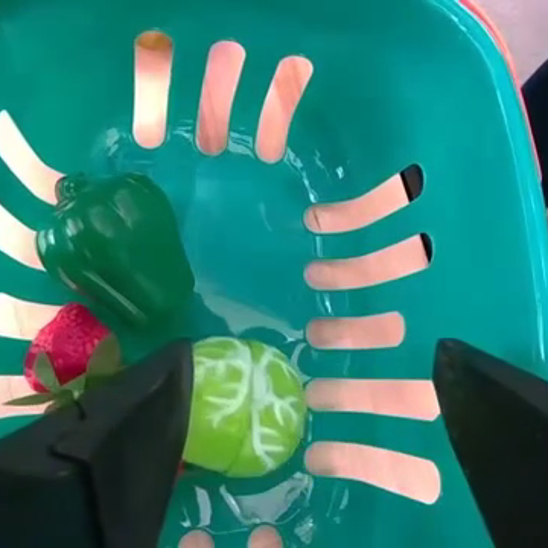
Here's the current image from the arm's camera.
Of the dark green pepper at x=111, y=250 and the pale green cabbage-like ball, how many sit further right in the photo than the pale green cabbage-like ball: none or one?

none

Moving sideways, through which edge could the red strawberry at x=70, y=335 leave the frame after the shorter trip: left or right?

left

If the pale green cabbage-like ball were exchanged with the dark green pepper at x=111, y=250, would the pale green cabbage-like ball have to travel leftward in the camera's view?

yes

